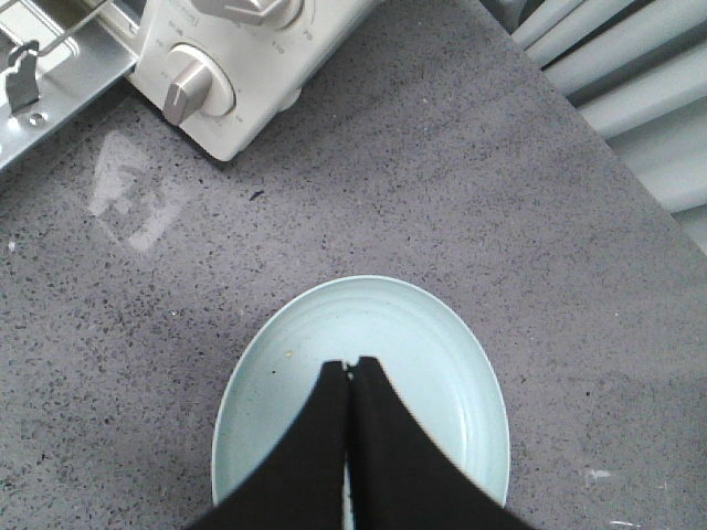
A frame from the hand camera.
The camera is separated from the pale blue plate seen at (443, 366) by 382 millimetres.
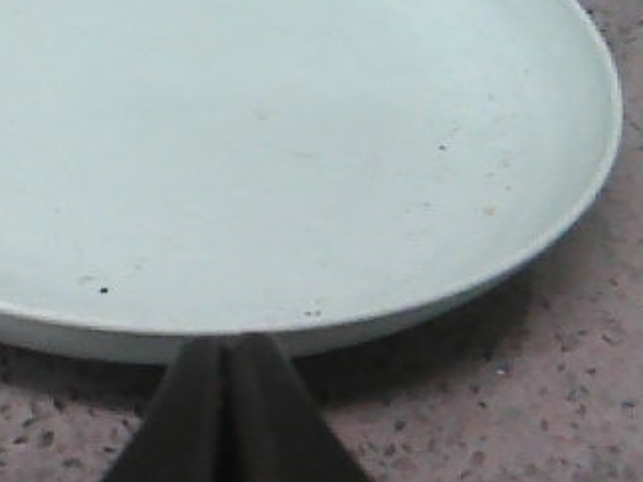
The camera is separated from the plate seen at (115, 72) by 225 millimetres.
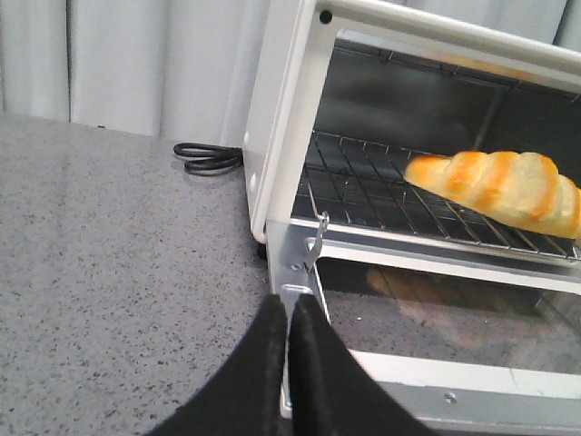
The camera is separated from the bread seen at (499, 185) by 325 millimetres.
